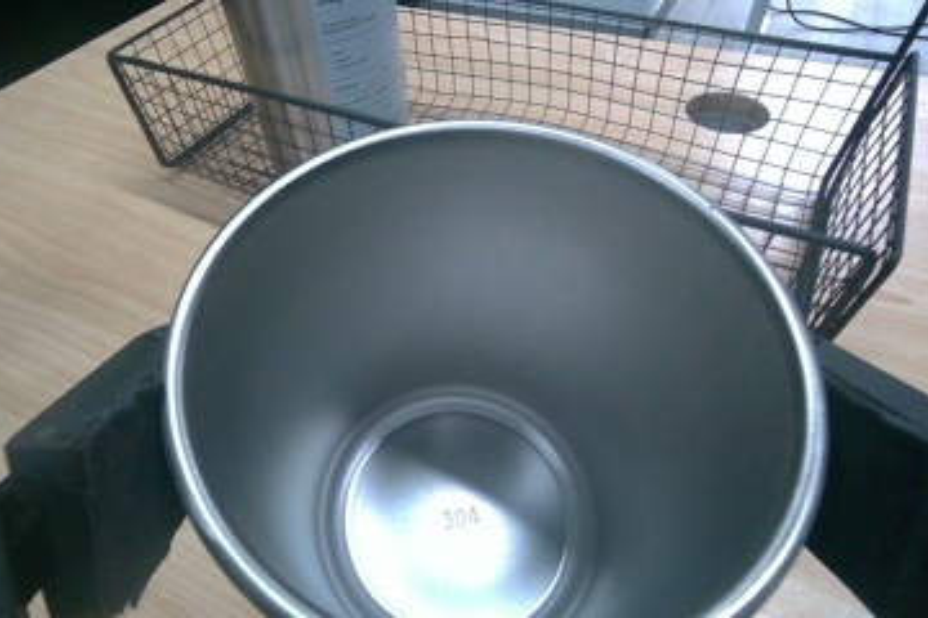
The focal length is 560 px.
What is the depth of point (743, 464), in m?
0.074
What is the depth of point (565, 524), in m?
0.104
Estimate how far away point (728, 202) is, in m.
0.304
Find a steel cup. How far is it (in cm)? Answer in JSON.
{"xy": [496, 387], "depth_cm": 11.8}
